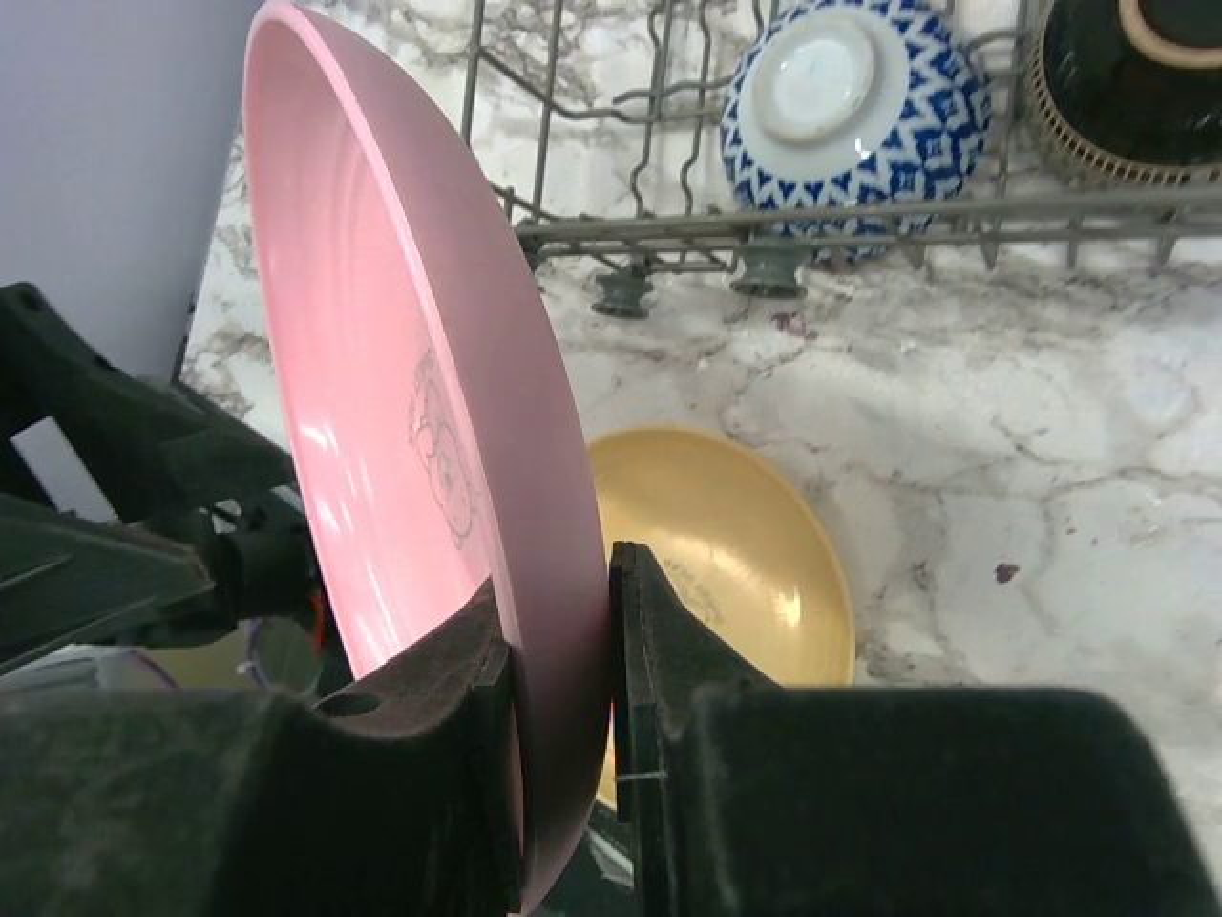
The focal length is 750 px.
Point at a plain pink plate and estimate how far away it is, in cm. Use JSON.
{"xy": [440, 447], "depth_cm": 19.9}
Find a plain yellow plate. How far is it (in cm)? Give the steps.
Position in the image: (749, 558)
Edges: (598, 441), (853, 634)
Size in the image = √((853 - 598)² + (634 - 441)²) = 320 px
Real size ≈ 15.7 cm
Depth = focal length · real size / size in the image = 750 · 15.7 / 320 = 36.8 cm
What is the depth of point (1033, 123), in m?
0.281
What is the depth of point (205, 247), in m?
0.684
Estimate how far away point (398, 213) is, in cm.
9.4
